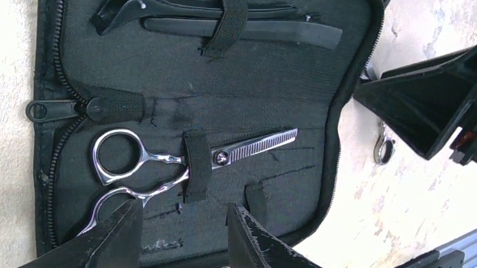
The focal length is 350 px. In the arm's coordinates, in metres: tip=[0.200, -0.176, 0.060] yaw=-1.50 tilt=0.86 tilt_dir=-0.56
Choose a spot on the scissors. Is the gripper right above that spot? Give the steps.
Scissors: at (226, 154)
Where the gripper would land: (139, 184)
Offset right in the image ~ 0.054 m
Offset up in the image ~ 0.012 m
Image right, in the arm's axes = (cos(yaw), sin(yaw)) = (cos(-1.50), sin(-1.50)) = (0.071, -0.997)
Image up, in the arm's axes = (-sin(yaw), cos(yaw)) = (0.997, 0.071)
Move = offset right * image right + offset up * image up = 0.054 * (0.071, -0.997) + 0.012 * (0.997, 0.071) = (0.016, -0.053) m
New position = tip + move = (0.200, -0.176) + (0.016, -0.053) = (0.216, -0.229) m
Length of the move = sqrt(0.016**2 + (-0.053)**2) = 0.055 m
Lined up (within 0.02 m)? 0.055 >= 0.02, so no
